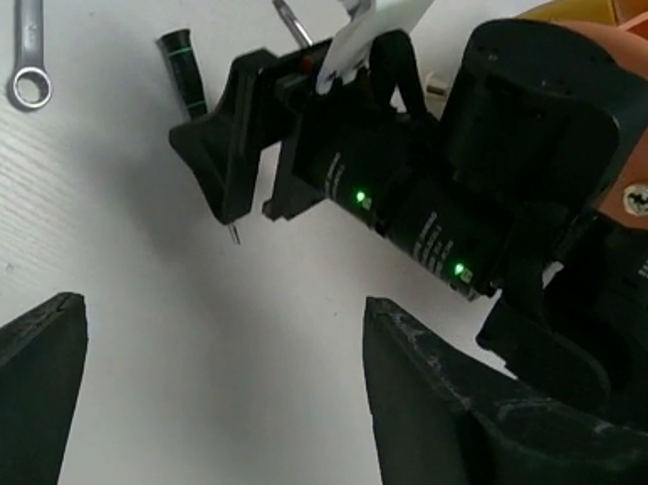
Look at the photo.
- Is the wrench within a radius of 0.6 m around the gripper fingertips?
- Yes
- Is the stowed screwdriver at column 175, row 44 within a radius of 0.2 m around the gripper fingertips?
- No
